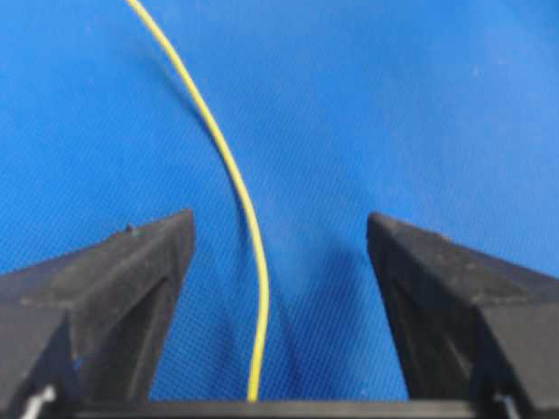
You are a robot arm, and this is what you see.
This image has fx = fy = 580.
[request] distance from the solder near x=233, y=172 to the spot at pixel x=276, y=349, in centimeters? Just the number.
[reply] 5.2
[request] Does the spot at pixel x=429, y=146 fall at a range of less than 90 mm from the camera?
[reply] Nope
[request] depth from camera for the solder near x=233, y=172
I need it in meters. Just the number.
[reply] 0.170
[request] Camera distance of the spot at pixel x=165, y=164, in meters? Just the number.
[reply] 0.170
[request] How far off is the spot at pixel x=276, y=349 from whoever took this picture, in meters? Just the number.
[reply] 0.156
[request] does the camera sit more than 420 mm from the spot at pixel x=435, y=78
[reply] Nope
